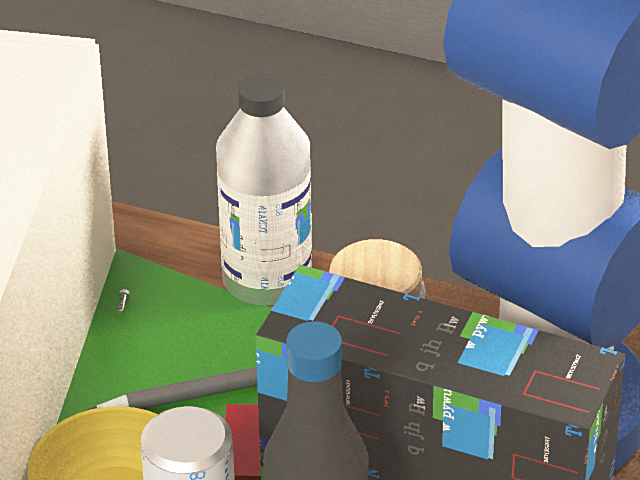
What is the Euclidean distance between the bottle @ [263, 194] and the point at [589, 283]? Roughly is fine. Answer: 1 foot
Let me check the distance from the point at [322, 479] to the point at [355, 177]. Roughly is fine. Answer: 6 feet
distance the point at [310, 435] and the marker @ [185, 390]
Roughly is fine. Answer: 1 foot
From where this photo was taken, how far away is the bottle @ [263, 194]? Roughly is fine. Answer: 6 feet
